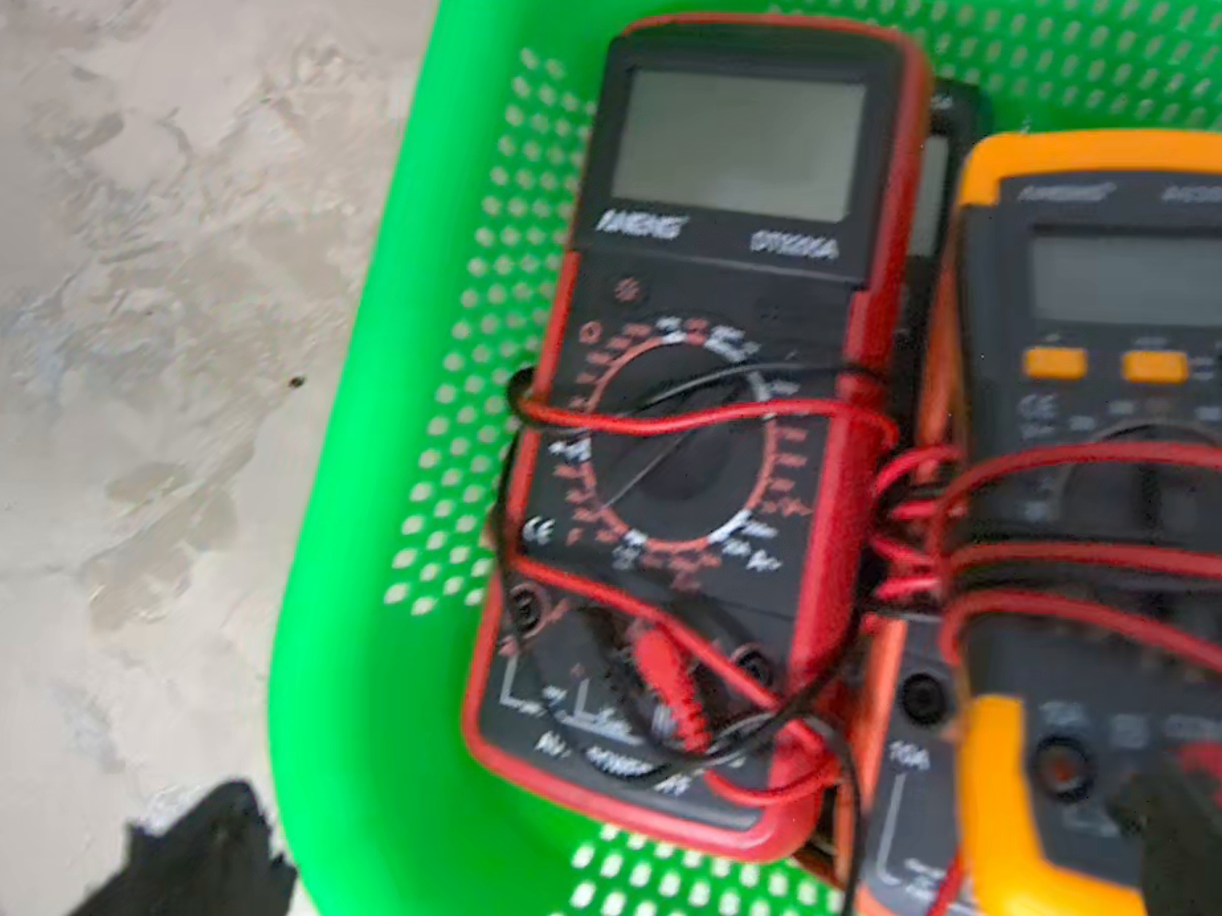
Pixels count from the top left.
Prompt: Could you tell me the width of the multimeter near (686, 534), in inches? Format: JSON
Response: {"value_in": 3}

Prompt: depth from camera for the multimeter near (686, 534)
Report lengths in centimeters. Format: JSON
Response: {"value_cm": 21}

